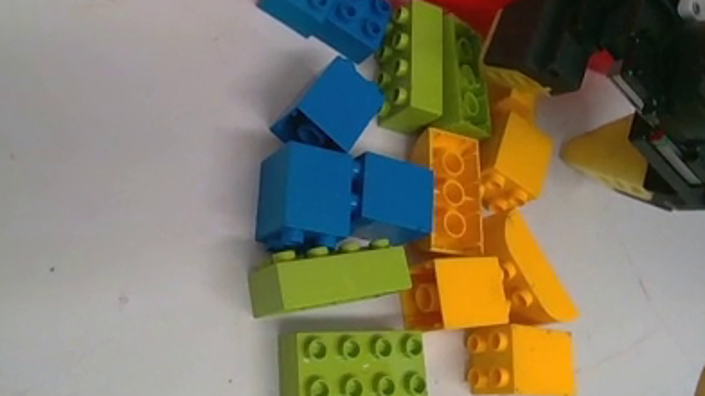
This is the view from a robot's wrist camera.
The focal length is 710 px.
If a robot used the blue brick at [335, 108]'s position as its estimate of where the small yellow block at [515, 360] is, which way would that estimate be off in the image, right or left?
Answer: left
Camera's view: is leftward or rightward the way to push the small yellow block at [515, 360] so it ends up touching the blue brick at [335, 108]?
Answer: leftward
